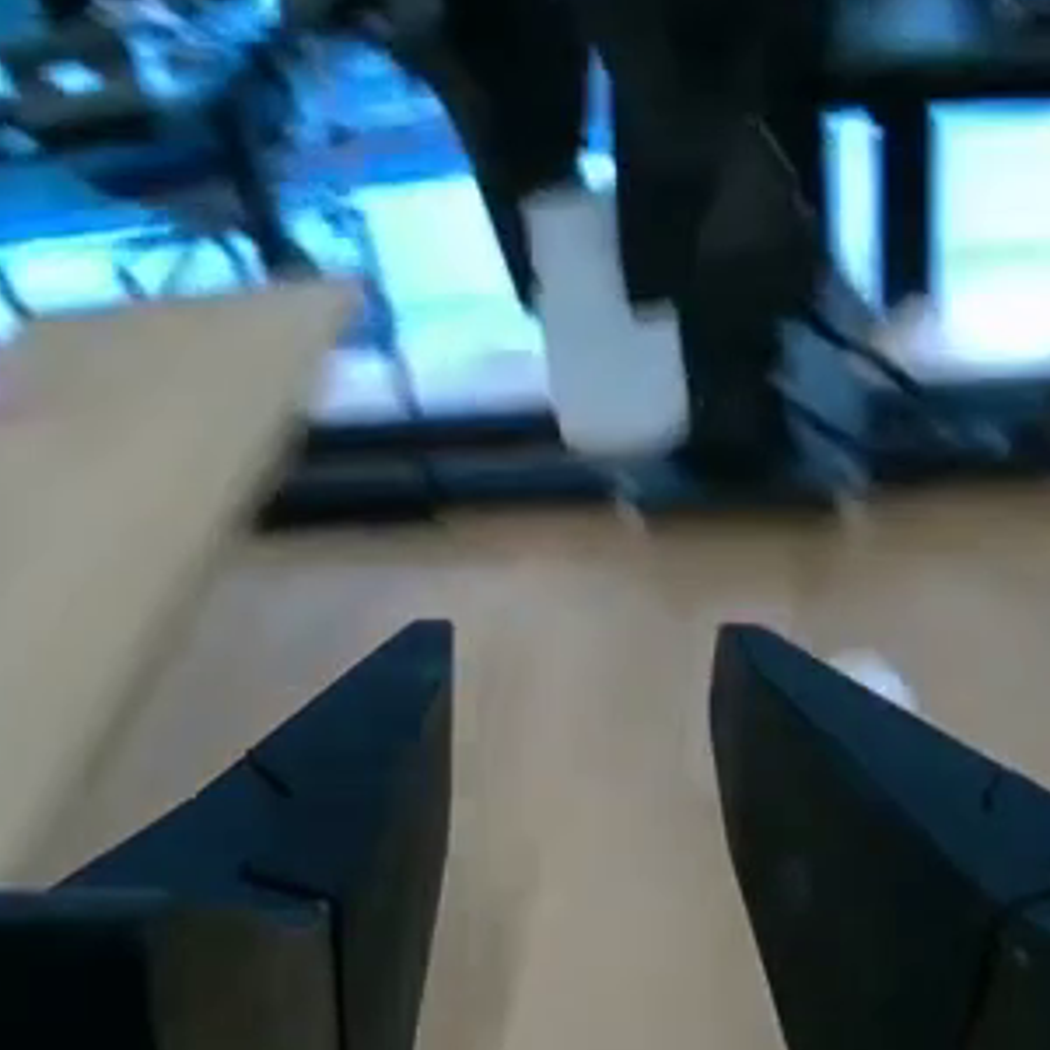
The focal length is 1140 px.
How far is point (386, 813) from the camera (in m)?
0.071
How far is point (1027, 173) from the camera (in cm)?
256.1
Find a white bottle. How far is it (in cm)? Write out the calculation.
Position in the image: (603, 337)
Edges: (590, 191), (626, 458)
Apparent size = √((626 − 590)² + (458 − 191)²) = 269 px
Actual size ≈ 6.6 cm
Depth = focal length × actual size / apparent size = 1140 × 6.6 / 269 = 28.0 cm
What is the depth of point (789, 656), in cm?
9.6
